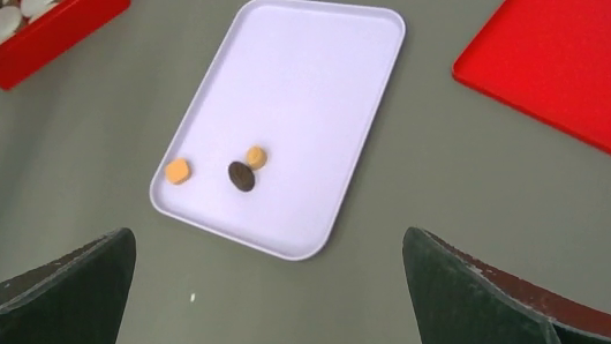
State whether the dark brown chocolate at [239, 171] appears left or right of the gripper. Left
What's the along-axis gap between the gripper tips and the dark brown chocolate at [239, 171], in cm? 23.5 centimetres
